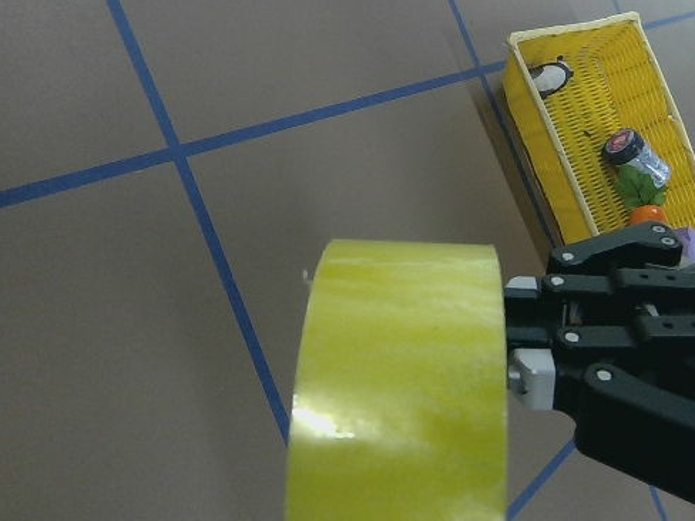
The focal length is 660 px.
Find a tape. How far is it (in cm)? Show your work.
Pixel: (399, 377)
Endpoints: (295, 380), (506, 380)
Apparent size = 506 - 295 = 211 px
Real size ~ 5.5 cm
Distance = focal length * real size / apparent size = 660 * 5.5 / 211 = 17.2 cm
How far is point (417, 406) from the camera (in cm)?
16.6
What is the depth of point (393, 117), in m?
0.642
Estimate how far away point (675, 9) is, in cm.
116.1
